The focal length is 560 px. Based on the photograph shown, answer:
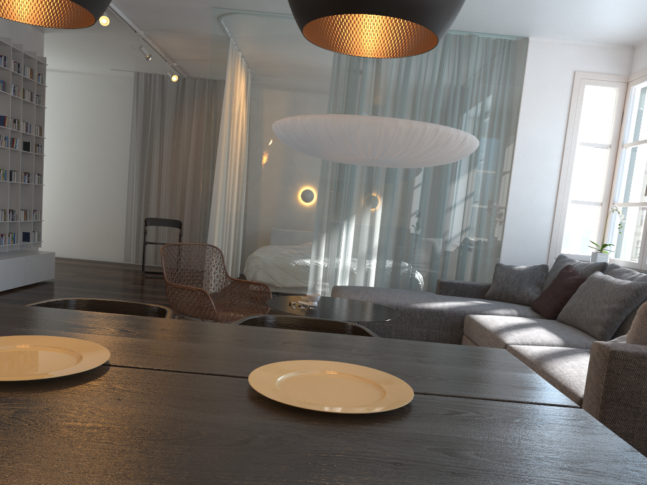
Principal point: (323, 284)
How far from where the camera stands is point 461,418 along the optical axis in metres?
1.11

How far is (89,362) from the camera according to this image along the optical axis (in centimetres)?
121

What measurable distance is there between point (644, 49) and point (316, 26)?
482cm

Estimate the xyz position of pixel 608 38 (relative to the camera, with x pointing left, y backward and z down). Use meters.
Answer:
(-2.49, -4.88, -2.15)

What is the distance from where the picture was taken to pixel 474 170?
5.19 meters

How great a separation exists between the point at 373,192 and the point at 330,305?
1964 millimetres

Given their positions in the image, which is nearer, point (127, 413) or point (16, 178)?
point (127, 413)

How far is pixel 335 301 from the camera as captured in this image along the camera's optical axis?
3755 millimetres

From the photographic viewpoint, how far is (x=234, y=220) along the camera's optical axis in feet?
17.3

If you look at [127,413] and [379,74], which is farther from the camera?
[379,74]

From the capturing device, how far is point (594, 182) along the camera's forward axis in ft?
99.1

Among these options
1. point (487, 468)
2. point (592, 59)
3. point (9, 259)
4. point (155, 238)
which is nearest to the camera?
point (487, 468)

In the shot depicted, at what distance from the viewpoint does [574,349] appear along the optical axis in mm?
3087

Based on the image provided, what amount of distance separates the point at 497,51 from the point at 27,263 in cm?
508

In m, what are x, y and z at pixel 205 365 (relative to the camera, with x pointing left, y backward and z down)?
(0.28, -1.31, 0.19)

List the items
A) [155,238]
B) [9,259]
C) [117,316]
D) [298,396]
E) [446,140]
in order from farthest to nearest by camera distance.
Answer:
[155,238], [9,259], [446,140], [117,316], [298,396]

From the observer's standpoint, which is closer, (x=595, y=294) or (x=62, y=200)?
(x=595, y=294)

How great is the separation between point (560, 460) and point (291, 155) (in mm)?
4547

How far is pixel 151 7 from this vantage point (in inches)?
204

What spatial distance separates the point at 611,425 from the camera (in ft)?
7.02

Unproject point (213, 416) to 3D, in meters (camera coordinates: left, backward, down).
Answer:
(0.20, -1.00, 0.24)

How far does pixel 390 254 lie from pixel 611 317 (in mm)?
2252

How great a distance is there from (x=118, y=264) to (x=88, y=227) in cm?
78
